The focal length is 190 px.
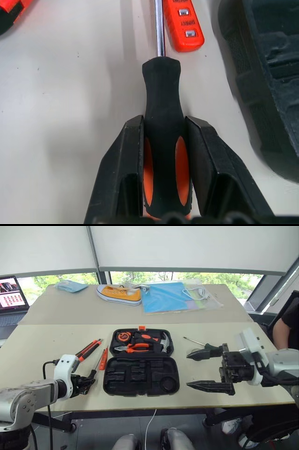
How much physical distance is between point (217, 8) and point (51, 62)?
0.106 m

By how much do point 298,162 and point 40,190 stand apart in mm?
125

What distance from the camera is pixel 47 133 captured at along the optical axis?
9.5cm

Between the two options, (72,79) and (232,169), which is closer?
(232,169)

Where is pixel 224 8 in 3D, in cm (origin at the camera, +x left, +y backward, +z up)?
(-4.4, -10.6, 6.1)

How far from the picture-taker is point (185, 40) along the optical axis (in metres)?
0.105

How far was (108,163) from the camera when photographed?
64 millimetres

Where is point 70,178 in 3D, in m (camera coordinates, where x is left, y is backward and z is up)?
(0.041, -0.094, -0.034)

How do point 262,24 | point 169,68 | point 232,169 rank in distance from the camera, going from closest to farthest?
point 232,169, point 169,68, point 262,24

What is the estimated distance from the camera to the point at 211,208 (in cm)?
6.4

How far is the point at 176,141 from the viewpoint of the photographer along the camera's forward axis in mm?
82

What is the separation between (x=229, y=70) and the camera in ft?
0.366

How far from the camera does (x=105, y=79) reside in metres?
0.104

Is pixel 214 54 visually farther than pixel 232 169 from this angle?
Yes

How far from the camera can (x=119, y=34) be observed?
108mm

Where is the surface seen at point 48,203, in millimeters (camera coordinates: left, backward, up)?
(51, -90, -45)

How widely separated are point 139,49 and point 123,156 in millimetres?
68

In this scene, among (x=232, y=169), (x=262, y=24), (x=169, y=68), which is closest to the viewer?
(x=232, y=169)

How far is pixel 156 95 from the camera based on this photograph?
88mm

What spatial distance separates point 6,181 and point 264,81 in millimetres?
138

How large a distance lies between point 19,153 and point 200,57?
11.1 centimetres
